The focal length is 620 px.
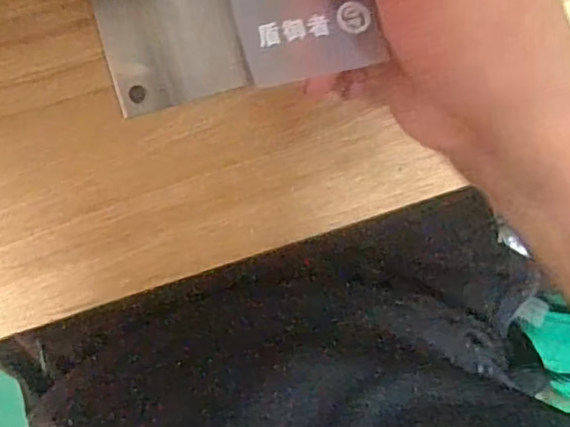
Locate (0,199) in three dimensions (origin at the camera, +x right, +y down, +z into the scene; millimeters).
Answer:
(-112, -6, 235)

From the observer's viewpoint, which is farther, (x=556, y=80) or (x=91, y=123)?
(x=91, y=123)

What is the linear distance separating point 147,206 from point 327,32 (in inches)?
4.11

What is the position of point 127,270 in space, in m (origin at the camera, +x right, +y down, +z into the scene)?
(-0.065, 0.023, 0.249)

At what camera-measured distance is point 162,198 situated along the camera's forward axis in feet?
0.818

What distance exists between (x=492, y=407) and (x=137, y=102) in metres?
0.213

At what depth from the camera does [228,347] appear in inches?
14.84

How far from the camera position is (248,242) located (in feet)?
0.851

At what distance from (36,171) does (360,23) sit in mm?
136

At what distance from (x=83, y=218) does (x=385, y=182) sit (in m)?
0.126

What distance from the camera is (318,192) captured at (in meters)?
0.263

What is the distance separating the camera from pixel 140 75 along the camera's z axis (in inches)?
9.48

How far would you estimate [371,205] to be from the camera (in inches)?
10.55

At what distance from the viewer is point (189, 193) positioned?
0.825 ft

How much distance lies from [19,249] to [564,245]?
0.207m

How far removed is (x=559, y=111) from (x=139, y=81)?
0.148 metres

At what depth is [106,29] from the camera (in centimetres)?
23.6

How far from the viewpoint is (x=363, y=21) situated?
0.638 ft

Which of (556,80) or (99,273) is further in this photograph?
(99,273)

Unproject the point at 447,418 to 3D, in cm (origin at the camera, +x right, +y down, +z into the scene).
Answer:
(7.5, 9.6, 31.1)
